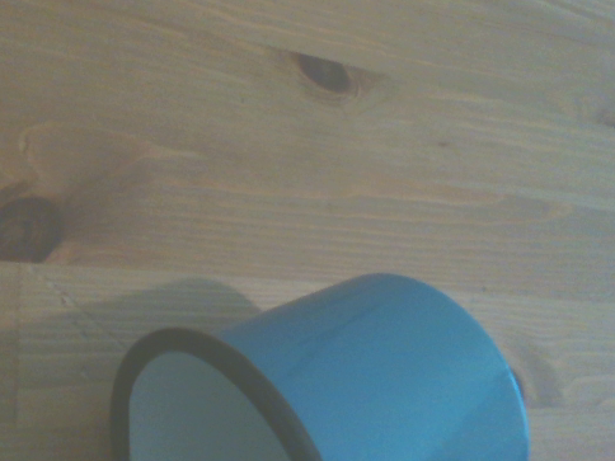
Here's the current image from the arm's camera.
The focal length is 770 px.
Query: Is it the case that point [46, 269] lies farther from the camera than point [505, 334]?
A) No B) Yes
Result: A
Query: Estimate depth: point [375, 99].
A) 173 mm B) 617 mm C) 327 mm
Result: C
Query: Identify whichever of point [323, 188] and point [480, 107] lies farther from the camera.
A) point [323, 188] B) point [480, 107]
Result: B
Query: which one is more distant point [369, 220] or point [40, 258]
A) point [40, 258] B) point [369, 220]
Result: B
